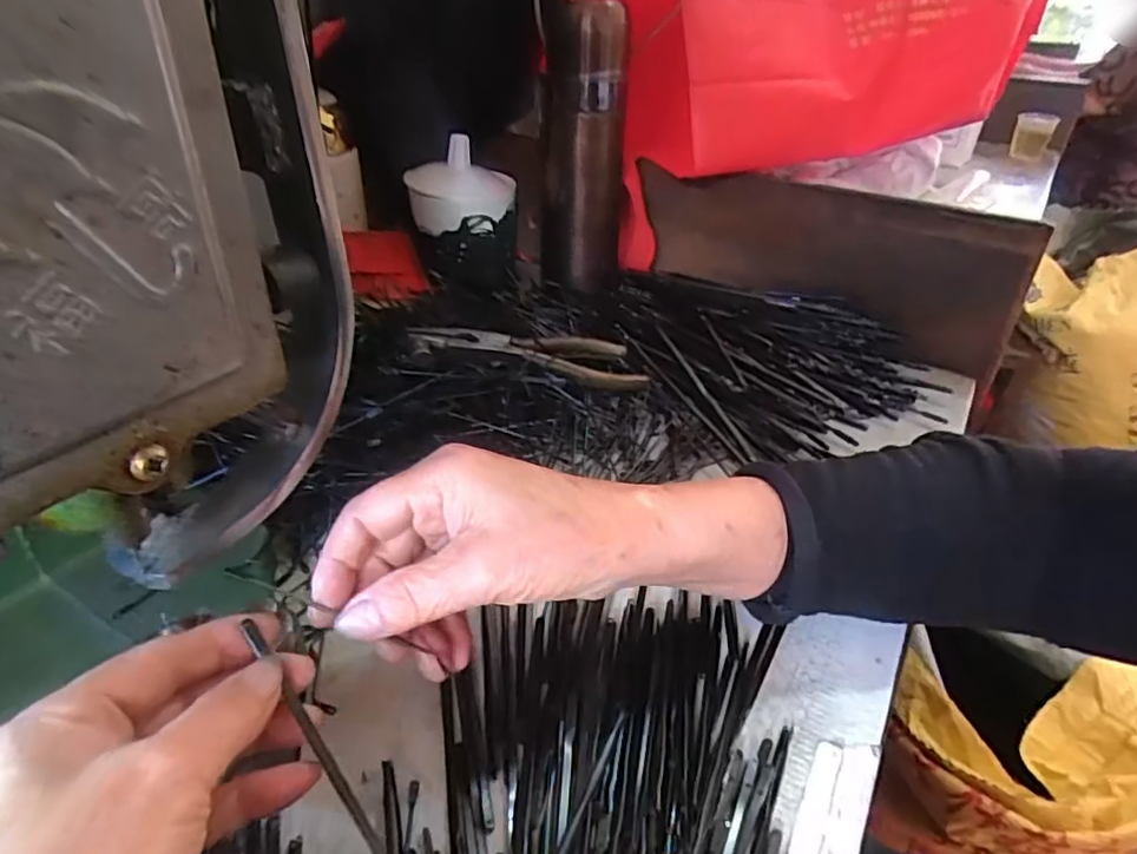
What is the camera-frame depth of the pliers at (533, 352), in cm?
43.3
